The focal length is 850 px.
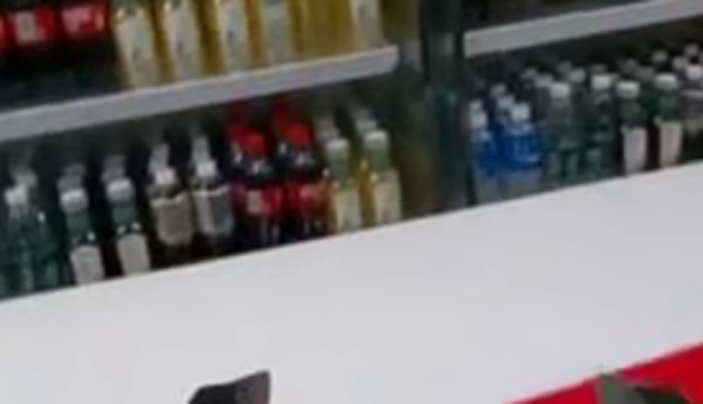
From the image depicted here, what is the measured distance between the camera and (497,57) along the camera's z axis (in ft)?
5.535

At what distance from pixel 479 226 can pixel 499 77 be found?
112.6cm

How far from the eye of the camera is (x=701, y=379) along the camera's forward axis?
1.327 feet

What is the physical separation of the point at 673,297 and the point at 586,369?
8.8 centimetres

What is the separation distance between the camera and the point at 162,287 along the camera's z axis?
550 millimetres

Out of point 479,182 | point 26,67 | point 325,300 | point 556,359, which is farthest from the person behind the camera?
point 479,182

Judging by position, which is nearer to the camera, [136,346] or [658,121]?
[136,346]

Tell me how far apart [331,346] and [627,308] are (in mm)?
167

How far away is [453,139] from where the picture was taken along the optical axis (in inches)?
54.49

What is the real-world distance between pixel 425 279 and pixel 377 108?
105.6 cm

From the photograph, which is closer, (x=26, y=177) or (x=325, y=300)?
(x=325, y=300)

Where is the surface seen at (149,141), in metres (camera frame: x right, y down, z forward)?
(-0.367, -0.110, 1.552)

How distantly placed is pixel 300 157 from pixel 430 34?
0.297 metres

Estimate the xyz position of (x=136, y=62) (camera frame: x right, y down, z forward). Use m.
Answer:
(-0.328, -0.213, 1.301)

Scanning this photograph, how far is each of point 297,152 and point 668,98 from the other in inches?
27.37

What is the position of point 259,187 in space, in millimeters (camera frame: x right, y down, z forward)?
(-151, -23, 1408)

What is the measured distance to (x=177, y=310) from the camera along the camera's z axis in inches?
20.49

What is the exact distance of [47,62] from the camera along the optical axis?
1.283 m

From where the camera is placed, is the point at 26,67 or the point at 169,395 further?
the point at 26,67

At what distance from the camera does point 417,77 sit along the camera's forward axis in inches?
52.80

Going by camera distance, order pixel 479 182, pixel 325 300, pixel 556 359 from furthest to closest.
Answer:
1. pixel 479 182
2. pixel 325 300
3. pixel 556 359

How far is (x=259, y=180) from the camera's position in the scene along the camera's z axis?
4.594 ft

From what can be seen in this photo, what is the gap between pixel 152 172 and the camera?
4.606 ft
